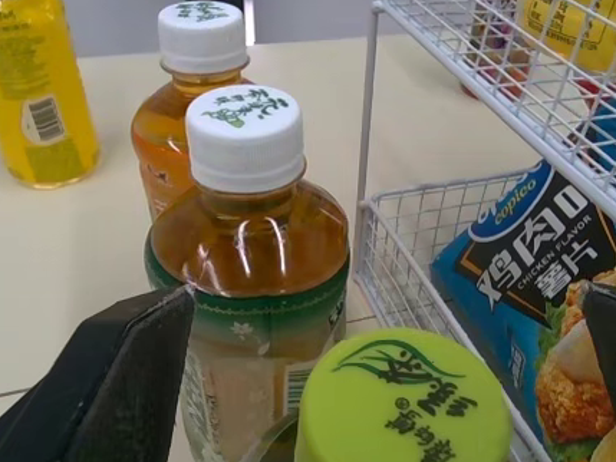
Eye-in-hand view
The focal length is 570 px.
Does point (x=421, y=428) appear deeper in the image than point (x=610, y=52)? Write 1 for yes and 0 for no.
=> 0
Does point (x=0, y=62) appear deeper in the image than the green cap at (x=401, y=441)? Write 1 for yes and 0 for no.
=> 1
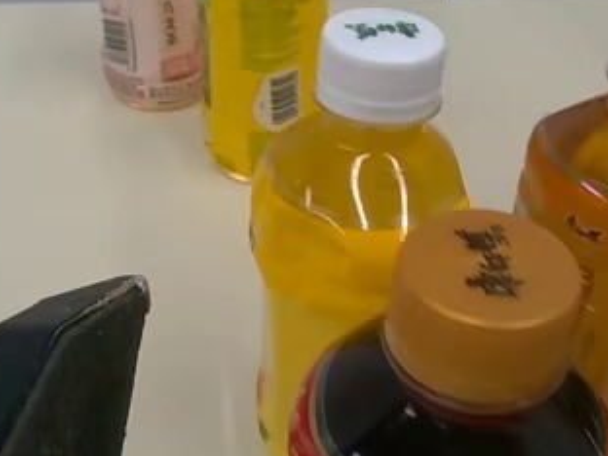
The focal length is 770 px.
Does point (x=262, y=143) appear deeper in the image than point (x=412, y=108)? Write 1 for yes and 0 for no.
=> 1
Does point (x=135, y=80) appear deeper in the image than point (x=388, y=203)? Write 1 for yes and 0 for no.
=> 1
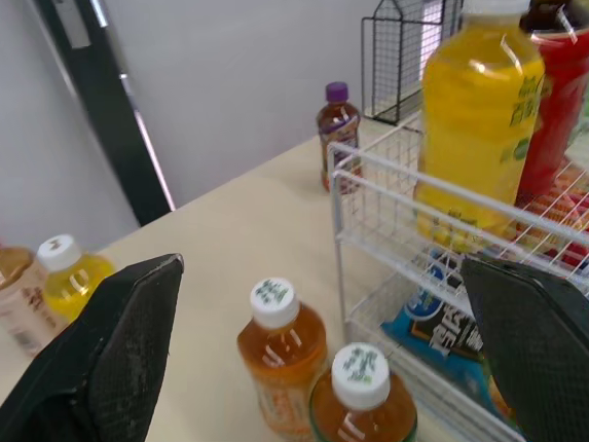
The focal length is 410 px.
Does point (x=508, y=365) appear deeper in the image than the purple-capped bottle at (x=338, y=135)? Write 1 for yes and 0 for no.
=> 0
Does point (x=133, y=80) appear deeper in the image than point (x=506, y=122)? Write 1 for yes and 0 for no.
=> 1
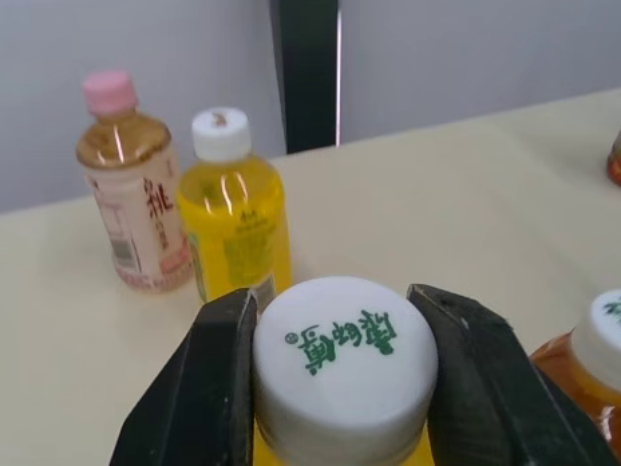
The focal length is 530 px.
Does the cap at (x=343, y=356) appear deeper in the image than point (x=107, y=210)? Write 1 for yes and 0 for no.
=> 0
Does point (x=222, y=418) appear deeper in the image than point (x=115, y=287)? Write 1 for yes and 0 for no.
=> 0
